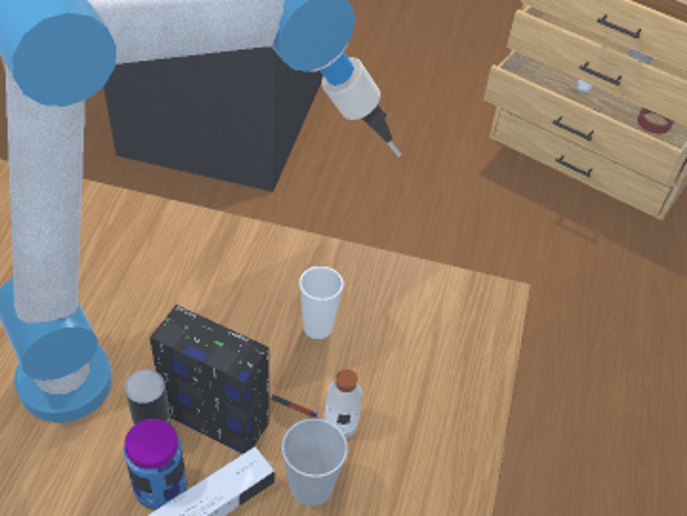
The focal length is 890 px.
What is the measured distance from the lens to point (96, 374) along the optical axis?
1292 millimetres

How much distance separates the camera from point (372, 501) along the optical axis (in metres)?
1.227

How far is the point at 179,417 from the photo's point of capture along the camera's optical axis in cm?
127.6

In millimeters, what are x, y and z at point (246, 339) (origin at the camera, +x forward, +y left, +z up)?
(1155, 128, -108)

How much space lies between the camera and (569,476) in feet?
6.911

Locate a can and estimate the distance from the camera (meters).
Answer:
(147, 396), 1.159 meters

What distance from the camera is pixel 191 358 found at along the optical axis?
113.5 cm

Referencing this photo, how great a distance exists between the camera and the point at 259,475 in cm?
120.1

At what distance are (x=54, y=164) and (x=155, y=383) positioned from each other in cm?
34.3

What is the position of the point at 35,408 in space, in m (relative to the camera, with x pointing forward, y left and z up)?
(1.252, 0.443, -0.216)

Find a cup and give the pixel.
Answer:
(313, 456)

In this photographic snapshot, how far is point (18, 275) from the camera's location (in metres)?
1.101

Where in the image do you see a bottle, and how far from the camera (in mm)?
(343, 402), 1220 mm

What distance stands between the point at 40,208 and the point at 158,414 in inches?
13.30

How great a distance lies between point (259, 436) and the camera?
1.279 m
